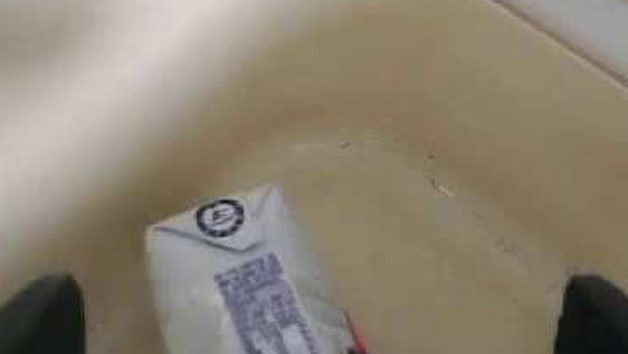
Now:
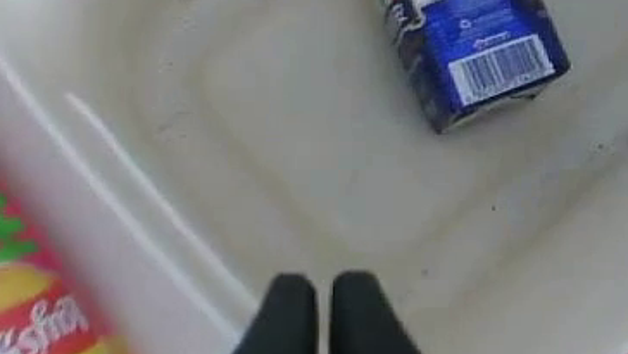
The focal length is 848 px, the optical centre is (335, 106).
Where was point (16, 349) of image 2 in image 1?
out of view
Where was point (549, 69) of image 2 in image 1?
out of view
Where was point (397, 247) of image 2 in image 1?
out of view
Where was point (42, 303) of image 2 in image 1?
out of view
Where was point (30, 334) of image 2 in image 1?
out of view
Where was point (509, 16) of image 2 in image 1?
out of view
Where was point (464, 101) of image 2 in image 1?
out of view
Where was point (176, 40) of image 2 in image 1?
out of view
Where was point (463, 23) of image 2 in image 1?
out of view
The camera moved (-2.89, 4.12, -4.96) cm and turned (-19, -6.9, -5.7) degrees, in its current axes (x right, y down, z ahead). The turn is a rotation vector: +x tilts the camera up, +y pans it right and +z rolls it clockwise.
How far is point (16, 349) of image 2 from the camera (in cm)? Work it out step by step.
In image 1: out of view, so can't triangulate
Depth by eye ~ 24.0 cm
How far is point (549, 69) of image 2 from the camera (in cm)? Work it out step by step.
In image 1: out of view, so can't triangulate
Depth by eye ~ 27.9 cm
